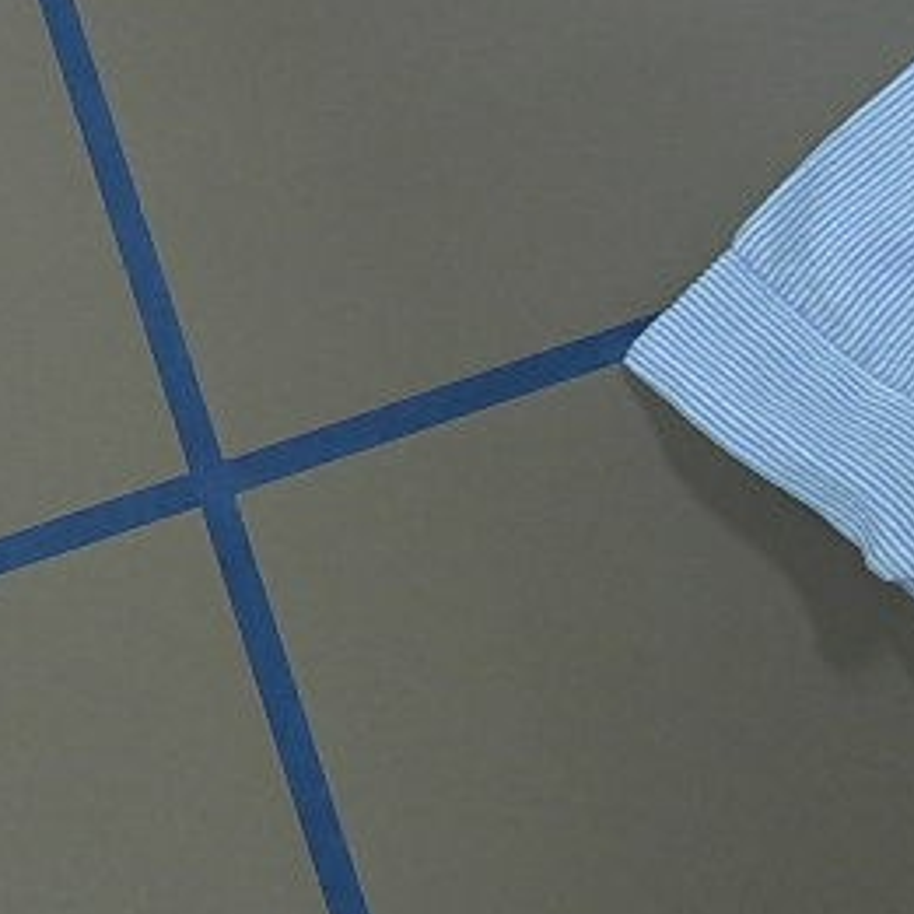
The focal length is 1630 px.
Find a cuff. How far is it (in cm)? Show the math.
Location: (733, 355)
Edges: (799, 496), (890, 385)
Span in the image = sqrt((890 - 799)^2 + (496 - 385)^2) = 144 px
Real span ≈ 3.9 cm
Distance = focal length * real span / span in the image = 1630 * 3.9 / 144 = 44.1 cm
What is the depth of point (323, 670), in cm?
43.9
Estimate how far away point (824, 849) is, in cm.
42.0
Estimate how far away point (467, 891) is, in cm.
42.4
